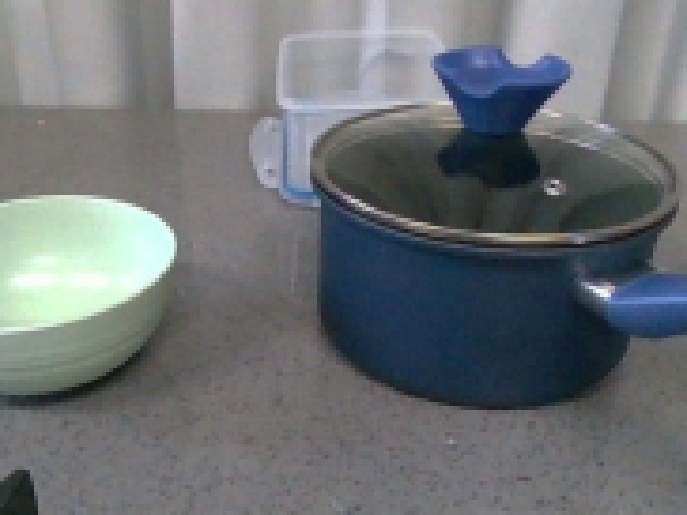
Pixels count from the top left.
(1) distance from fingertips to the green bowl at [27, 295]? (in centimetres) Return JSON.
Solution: {"result_cm": 36.6}
